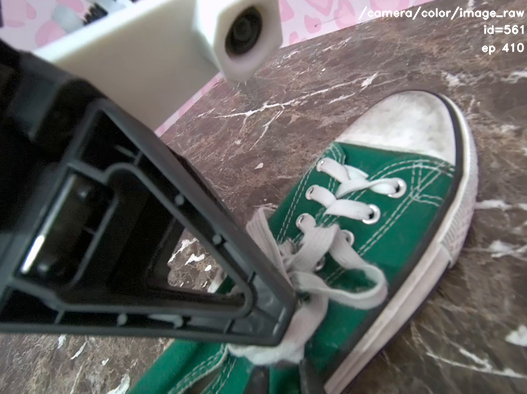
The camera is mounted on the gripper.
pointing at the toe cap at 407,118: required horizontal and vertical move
70 millimeters right; 73 millimeters up

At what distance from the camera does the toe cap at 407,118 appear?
143 millimeters

